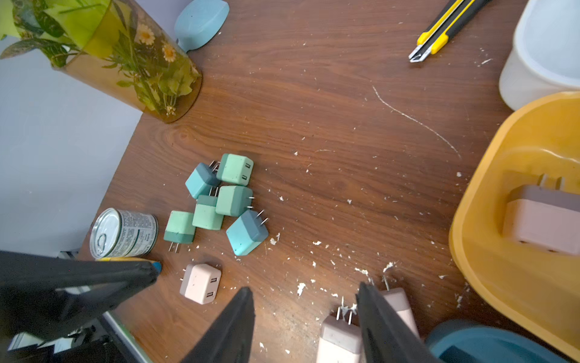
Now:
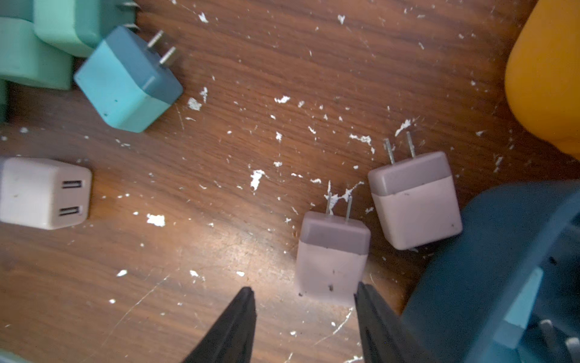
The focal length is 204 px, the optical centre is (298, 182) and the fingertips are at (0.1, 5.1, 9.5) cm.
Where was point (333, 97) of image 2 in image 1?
[345, 244]
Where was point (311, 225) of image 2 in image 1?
[326, 328]
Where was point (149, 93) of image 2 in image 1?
[254, 240]
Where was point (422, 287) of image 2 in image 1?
out of view
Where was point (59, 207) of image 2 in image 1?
[207, 292]
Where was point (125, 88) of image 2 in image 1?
[245, 238]
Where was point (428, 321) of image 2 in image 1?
out of view
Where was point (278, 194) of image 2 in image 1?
[312, 300]
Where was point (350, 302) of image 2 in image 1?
out of view
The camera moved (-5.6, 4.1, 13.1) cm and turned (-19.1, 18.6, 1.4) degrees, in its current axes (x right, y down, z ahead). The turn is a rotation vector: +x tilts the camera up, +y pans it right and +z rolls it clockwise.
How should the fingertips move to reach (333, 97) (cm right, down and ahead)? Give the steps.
Match in image 1: (345, 244)
Lens distortion: small, but non-square pixels can throw off triangulation
Depth by eye ≈ 15.4 cm
Right of the camera ≈ 2.6 cm
Down from the camera ≈ -6.0 cm
Offset = (right, down, depth) - fingertips = (2.6, -6.0, 15.4) - (0.1, 5.1, 9.5) = (2.5, -11.1, 5.9) cm
If I closed now, would that point be between the fingertips? no
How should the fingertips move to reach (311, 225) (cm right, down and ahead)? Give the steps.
Match in image 1: (326, 328)
Lens distortion: small
Without the rotation = (326, 328) rotated by (19.1, -18.6, -1.4) degrees = (262, 243)
Parallax in x = 262 - 311 = -49 px
Pixels from centre = 262 - 298 = -36 px
Depth = (focal length × move right - pixels from centre × move ahead) / parallax = (204 × (-5.6) - (-36) × 13.1) / (-49) = (-1142.4 - (-471.6)) / (-49) = -670.8 / (-49) = 13.7 cm
Right of the camera ≈ 0.9 cm
Down from the camera ≈ 2.7 cm
Offset = (right, down, depth) - fingertips = (0.9, 2.7, 13.7) - (0.1, 5.1, 9.5) = (0.8, -2.4, 4.2) cm
If I closed now, would that point be between the fingertips? no
